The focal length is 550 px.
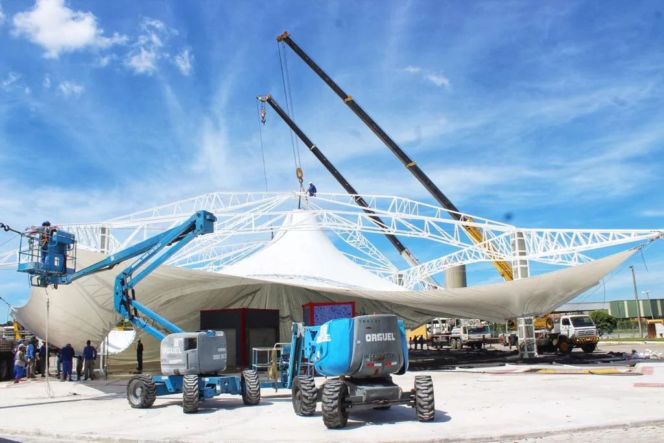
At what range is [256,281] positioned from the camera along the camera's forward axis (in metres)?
26.0

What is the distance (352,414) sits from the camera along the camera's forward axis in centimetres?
1226

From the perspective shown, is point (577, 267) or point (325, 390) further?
point (577, 267)

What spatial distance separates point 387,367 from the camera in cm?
1076

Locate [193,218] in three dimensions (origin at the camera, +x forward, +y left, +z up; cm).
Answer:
(1628, 411, 8)

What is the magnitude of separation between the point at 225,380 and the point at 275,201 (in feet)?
43.4

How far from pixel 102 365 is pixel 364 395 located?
742 inches

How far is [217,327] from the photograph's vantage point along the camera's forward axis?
103 ft

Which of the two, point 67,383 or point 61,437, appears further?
point 67,383

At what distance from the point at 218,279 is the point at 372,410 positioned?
1316 cm

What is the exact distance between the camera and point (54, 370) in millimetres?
33031

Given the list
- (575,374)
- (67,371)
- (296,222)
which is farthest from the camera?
(296,222)

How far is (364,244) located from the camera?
37250mm

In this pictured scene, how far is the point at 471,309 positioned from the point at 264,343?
39.8 feet

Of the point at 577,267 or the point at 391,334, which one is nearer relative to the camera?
the point at 391,334

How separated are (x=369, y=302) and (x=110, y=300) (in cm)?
1725

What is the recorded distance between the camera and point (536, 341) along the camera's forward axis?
110 ft

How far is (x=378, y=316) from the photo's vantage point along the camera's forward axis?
1085cm

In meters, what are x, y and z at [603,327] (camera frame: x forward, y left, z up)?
(66.25, -32.81, -12.86)

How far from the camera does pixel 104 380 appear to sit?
2412 centimetres

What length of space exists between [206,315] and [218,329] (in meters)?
1.19

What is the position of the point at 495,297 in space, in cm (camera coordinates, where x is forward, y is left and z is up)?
(2398, -714, -332)

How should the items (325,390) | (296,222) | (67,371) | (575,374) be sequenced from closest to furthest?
1. (325,390)
2. (575,374)
3. (67,371)
4. (296,222)
